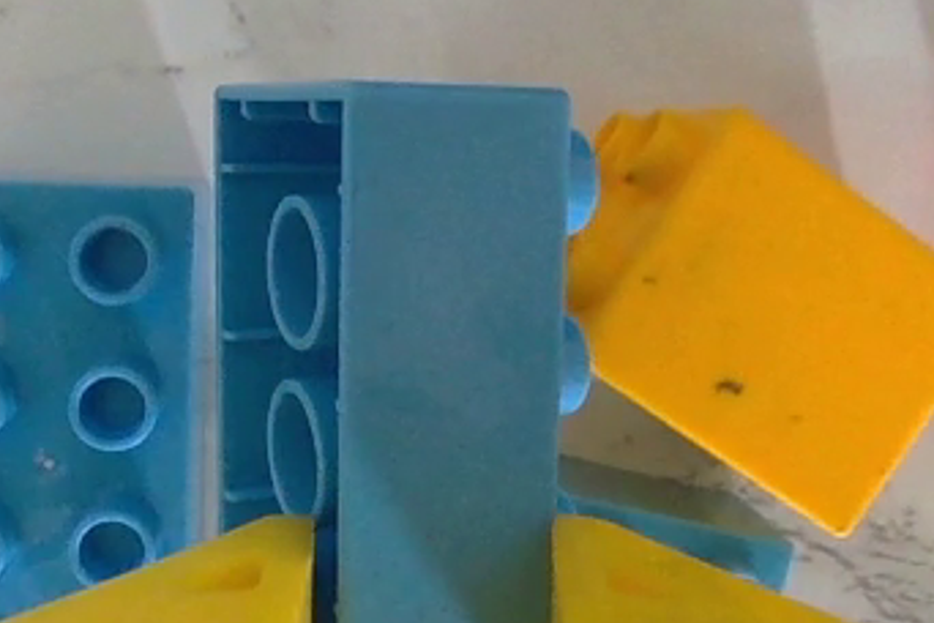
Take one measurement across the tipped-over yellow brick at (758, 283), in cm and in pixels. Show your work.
Real size ≈ 3.1 cm
Edge pixels: (665, 419), (831, 179)
Size in pixels = √((831 - 665)² + (419 - 179)²) = 292 px
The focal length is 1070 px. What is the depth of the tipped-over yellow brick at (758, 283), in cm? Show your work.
Depth = focal length × real size / size in pixels = 1070 × 3.1 / 292 = 11.4 cm
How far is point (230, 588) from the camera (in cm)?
7.9
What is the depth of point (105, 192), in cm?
11.5
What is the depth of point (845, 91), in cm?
14.4
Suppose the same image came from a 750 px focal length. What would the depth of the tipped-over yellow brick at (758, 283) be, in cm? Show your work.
Depth = focal length × real size / size in pixels = 750 × 3.1 / 292 = 8.0 cm
